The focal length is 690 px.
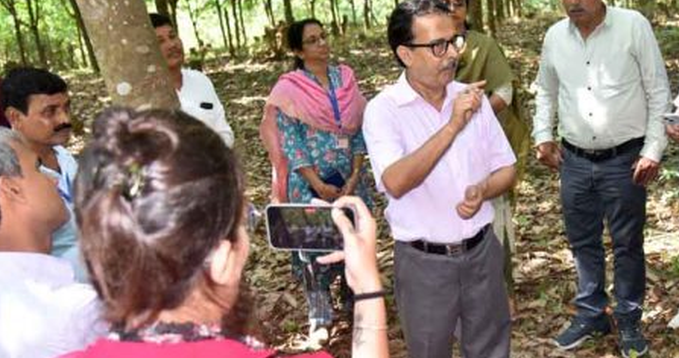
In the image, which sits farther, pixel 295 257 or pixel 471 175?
pixel 295 257

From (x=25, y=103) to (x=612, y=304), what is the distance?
3715 mm

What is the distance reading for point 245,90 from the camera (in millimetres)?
14743

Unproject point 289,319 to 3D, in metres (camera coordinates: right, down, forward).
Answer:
(-0.37, 1.05, 5.34)

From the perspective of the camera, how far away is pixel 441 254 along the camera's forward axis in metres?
3.07

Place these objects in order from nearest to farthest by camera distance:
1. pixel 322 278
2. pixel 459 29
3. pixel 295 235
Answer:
pixel 295 235, pixel 459 29, pixel 322 278

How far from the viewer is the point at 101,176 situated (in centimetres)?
132

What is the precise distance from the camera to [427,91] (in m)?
3.09

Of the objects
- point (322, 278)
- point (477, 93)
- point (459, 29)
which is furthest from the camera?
point (322, 278)

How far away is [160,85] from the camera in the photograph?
2654 mm

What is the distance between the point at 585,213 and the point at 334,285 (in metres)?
2.21

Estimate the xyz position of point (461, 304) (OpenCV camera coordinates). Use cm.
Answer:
(56, 57, 315)

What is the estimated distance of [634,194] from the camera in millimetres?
3808

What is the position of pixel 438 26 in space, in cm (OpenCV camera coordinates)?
(42, -65, 290)

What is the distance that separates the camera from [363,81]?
13.3 m

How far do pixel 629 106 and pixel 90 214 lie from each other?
321cm

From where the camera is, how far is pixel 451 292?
3.09m

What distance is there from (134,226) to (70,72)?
2416cm

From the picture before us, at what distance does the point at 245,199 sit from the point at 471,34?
319 centimetres

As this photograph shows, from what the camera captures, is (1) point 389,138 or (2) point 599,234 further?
(2) point 599,234

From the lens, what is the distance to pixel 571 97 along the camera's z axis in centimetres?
391

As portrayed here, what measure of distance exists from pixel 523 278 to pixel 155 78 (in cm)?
350

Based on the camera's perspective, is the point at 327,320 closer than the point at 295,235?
No
